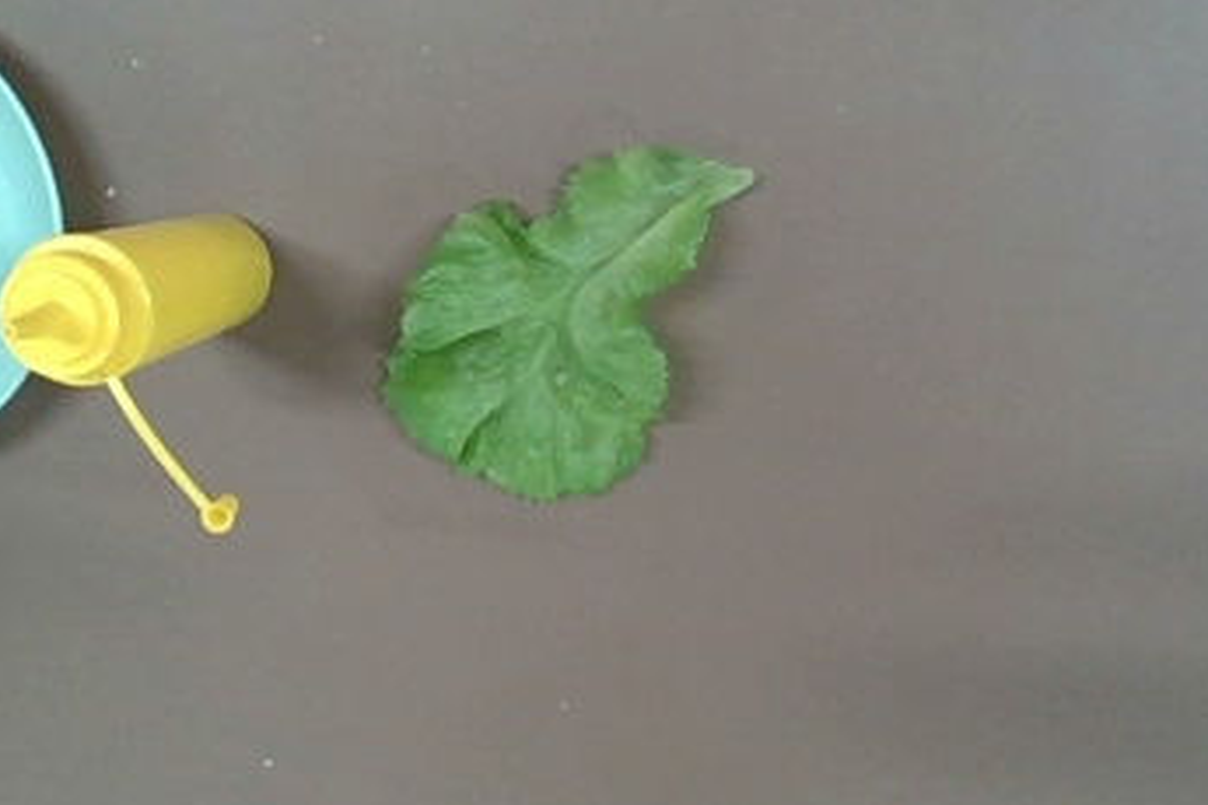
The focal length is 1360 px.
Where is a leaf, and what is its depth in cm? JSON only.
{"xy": [540, 330], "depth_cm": 54.4}
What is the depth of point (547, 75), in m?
0.535
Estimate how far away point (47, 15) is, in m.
0.537
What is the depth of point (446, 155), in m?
0.543
